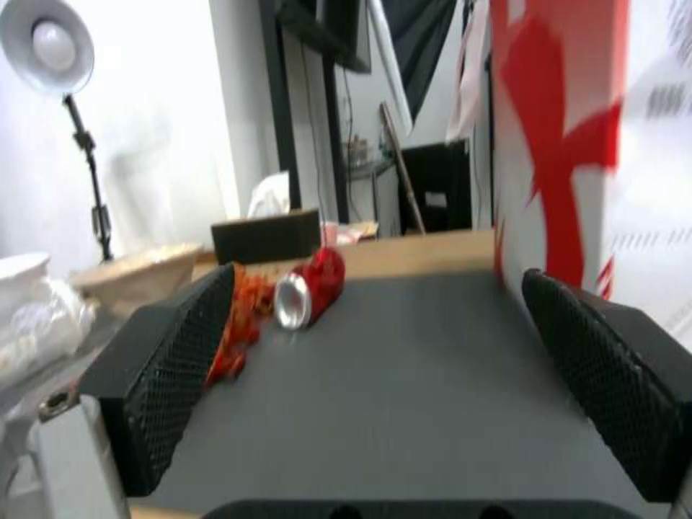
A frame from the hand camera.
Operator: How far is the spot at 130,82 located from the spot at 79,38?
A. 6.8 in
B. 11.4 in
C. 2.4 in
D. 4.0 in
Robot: B
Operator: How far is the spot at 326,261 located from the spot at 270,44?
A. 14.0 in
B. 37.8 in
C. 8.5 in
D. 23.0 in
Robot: D
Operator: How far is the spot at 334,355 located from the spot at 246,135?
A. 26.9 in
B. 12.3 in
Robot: A
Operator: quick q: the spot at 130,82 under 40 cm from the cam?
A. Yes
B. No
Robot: B
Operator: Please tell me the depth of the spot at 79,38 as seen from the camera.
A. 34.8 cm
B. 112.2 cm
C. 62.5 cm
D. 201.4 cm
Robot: C
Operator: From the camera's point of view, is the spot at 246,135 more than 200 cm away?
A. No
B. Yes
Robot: A
